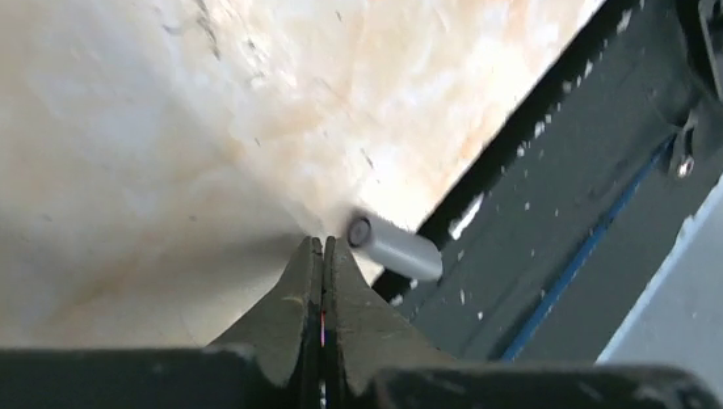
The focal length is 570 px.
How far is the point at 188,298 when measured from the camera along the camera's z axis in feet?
0.449

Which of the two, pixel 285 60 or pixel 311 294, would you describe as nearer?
pixel 311 294

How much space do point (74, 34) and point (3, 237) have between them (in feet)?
0.141

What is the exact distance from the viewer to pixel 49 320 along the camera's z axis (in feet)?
0.388

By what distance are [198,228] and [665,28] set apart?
0.637ft

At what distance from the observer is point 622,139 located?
0.734 feet

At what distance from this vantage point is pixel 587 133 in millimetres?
211

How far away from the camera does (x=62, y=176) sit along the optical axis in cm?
11.2

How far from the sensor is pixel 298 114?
0.140m

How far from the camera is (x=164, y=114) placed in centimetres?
12.0

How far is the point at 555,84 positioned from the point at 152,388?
189mm

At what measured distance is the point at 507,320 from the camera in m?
0.213

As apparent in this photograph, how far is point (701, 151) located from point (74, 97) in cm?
25.1

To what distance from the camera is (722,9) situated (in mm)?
226

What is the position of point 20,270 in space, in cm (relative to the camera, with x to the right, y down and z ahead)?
(-7.0, 1.4, 11.2)

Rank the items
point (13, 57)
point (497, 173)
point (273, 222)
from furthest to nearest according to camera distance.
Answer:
1. point (497, 173)
2. point (273, 222)
3. point (13, 57)

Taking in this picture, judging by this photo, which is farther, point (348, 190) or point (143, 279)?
point (348, 190)

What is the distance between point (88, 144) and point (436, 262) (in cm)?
10.1

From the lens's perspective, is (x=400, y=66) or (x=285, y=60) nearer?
(x=285, y=60)

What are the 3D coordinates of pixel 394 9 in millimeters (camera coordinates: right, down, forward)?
(8, -51, 148)

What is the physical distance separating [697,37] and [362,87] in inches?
6.20

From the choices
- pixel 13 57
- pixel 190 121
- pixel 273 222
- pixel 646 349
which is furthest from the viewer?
pixel 646 349

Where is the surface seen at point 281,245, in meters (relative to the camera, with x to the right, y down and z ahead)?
(-0.021, 0.011, 0.148)
